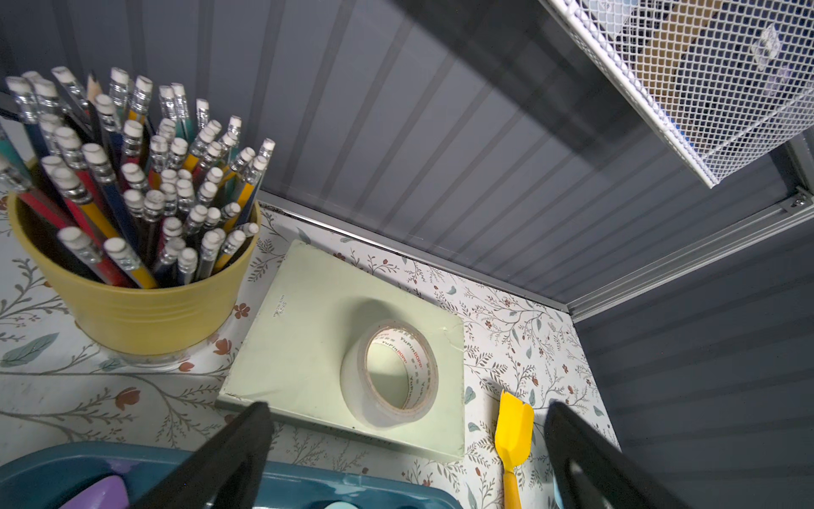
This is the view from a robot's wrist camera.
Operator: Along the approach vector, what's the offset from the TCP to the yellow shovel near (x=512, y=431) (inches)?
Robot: approximately 8.0 in
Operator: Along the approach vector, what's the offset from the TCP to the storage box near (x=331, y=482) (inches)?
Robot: approximately 2.5 in
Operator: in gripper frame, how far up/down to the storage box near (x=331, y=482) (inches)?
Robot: down 6.5 in
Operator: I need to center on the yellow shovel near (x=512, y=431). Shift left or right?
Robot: right
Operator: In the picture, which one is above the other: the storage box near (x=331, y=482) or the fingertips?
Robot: the fingertips
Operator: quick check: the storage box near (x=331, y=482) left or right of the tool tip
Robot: left
